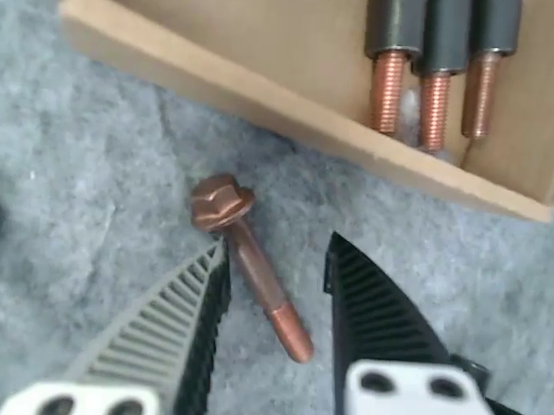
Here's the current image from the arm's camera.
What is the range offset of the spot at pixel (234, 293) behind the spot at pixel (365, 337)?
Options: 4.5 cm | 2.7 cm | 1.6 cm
4.5 cm
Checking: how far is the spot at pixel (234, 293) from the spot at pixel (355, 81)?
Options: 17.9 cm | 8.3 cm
8.3 cm
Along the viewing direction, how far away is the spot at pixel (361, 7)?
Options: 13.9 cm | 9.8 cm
13.9 cm
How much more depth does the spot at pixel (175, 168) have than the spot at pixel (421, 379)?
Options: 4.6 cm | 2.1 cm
4.6 cm
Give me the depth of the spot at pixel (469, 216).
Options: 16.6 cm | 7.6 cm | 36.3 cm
16.6 cm
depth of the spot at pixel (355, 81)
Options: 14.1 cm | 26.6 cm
14.1 cm
